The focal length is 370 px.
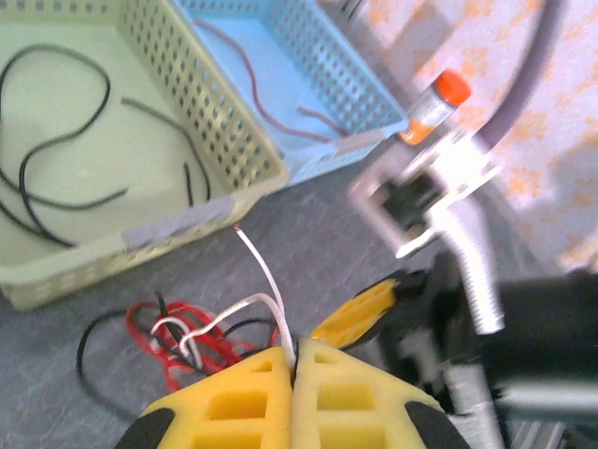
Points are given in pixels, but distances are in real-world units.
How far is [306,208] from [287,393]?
34.6 cm

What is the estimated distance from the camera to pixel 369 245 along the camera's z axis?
1.395 feet

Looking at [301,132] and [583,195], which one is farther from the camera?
[583,195]

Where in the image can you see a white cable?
(266, 271)

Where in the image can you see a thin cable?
(258, 100)

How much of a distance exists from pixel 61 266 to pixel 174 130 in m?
0.22

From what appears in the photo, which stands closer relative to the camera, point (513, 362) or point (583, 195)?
point (513, 362)

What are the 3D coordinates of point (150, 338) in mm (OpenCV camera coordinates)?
(-106, 83, 270)

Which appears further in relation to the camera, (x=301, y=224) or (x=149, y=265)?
(x=301, y=224)

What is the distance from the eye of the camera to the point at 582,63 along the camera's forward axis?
0.53m

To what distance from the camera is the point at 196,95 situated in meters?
0.35

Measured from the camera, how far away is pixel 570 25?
525 mm

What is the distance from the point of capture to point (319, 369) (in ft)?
0.25

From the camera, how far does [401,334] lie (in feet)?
0.49

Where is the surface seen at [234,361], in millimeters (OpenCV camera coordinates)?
(-47, 107, 288)

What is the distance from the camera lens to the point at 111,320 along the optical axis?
0.27 m

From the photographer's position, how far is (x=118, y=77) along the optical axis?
371 mm

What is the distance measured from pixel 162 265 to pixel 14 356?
111mm

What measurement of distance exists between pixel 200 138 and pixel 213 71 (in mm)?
69
